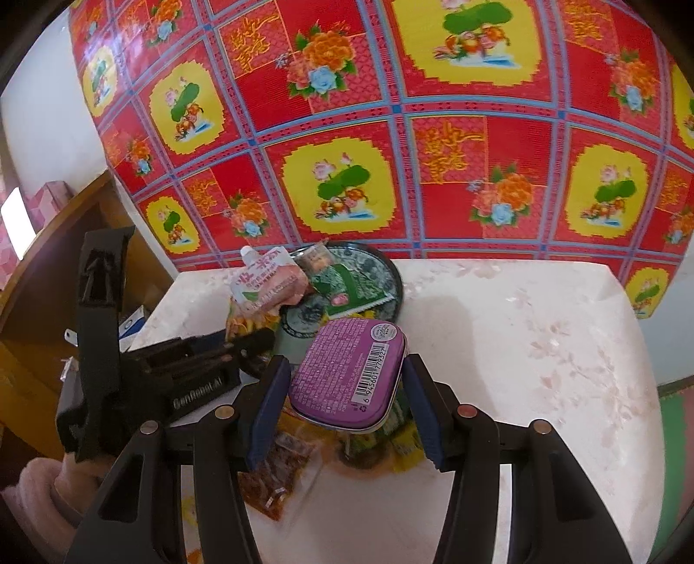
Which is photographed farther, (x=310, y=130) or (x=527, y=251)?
(x=527, y=251)

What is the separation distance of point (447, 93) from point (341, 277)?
182mm

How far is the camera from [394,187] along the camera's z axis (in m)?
0.24

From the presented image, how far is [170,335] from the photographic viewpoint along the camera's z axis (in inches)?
11.34

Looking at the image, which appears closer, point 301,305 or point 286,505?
point 286,505

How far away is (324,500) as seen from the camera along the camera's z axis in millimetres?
136

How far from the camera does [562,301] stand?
0.604 ft

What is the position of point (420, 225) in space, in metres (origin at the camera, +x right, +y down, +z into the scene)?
(0.076, -0.068, 0.264)

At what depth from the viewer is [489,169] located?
0.646ft

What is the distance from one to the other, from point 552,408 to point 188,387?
0.23 metres

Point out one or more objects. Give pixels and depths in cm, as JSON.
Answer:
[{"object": "orange packet", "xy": [273, 473], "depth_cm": 14.9}, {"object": "green-yellow packet", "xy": [404, 443], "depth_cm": 13.8}, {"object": "purple tin", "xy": [348, 372], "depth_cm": 11.0}, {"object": "tabletop", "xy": [521, 346], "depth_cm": 17.3}, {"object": "plate", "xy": [392, 273], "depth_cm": 24.5}]

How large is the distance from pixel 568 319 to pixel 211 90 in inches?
15.74

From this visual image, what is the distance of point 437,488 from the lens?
12.5 cm

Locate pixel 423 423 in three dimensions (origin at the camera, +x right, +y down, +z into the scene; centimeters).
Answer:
(2.7, 4.6, 8.2)

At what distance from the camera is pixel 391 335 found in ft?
0.40

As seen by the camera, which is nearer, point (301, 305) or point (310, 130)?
point (310, 130)

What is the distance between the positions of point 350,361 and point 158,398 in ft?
0.31

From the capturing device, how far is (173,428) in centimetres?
6.6
